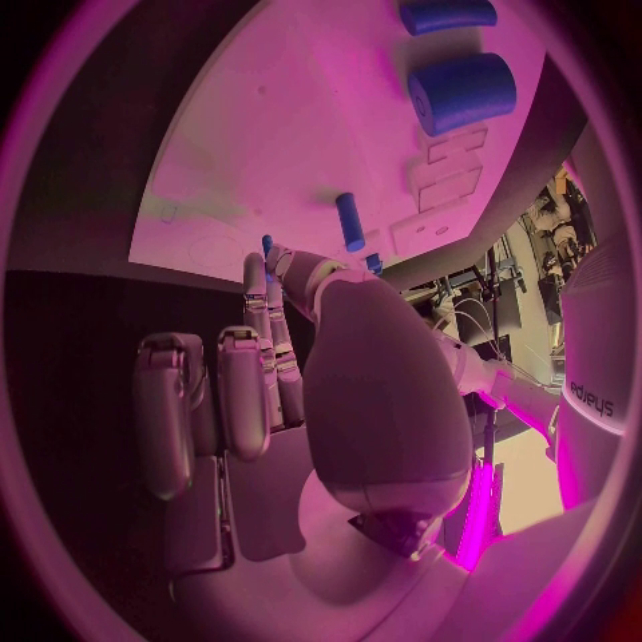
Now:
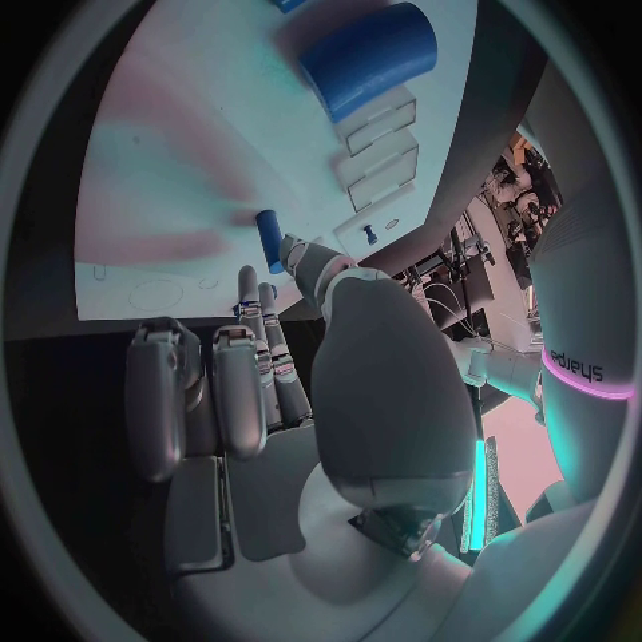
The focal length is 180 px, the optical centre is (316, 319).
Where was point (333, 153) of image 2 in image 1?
[411, 156]
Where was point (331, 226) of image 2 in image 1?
[389, 221]
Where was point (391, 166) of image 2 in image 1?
[457, 179]
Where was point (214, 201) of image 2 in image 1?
[304, 172]
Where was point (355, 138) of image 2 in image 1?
[435, 149]
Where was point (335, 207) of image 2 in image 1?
[399, 204]
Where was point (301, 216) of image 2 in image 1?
[371, 205]
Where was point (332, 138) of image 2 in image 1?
[414, 143]
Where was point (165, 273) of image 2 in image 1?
[234, 231]
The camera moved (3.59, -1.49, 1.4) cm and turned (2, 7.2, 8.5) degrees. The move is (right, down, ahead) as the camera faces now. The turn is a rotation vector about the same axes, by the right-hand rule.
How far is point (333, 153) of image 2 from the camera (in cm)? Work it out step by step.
In image 1: (411, 156)
Lens distortion: too large to triangulate
Depth by eye ≈ 11.5 cm
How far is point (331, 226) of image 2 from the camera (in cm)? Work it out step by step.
In image 1: (389, 221)
Lens distortion: too large to triangulate
Depth by eye ≈ 20.5 cm
